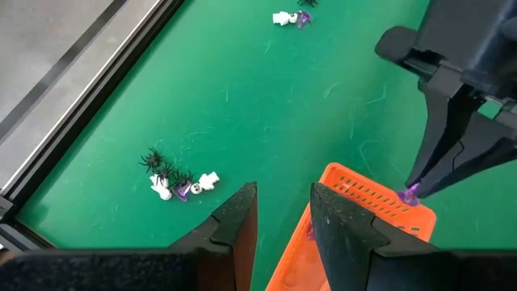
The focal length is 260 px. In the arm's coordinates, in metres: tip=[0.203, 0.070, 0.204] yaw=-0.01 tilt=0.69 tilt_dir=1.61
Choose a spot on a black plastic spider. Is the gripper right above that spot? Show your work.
Black plastic spider: at (153, 160)
Where the gripper would land: (277, 224)
Offset right in the image ≈ -0.159 m
Offset up in the image ≈ 0.079 m
Image right, in the arm's axes = (cos(yaw), sin(yaw)) = (cos(-0.01), sin(-0.01)) = (1.000, -0.010)
Image up, in the arm's axes = (-sin(yaw), cos(yaw)) = (0.010, 1.000)
Move = offset right × image right + offset up × image up = -0.159 × (1.000, -0.010) + 0.079 × (0.010, 1.000) = (-0.158, 0.081) m
Goal = tip + move = (0.203, 0.070) + (-0.158, 0.081) = (0.045, 0.151) m
Distance to move = √((-0.158)² + 0.081²) = 0.178 m
Lined up (within 0.02 m)? 0.178 ≥ 0.02, so no
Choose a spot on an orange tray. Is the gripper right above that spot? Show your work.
Orange tray: at (299, 275)
Where the gripper would land: (277, 224)
Offset right in the image ≈ 0.023 m
Offset up in the image ≈ -0.054 m
Image right, in the arm's axes = (cos(yaw), sin(yaw)) = (cos(-0.01), sin(-0.01)) = (1.000, -0.010)
Image up, in the arm's axes = (-sin(yaw), cos(yaw)) = (0.010, 1.000)
Move = offset right × image right + offset up × image up = 0.023 × (1.000, -0.010) + (-0.054) × (0.010, 1.000) = (0.022, -0.054) m
Goal = tip + move = (0.203, 0.070) + (0.022, -0.054) = (0.225, 0.016) m
Distance to move = √(0.022² + (-0.054)²) = 0.058 m
Lined up (within 0.02 m)? 0.058 ≥ 0.02, so no
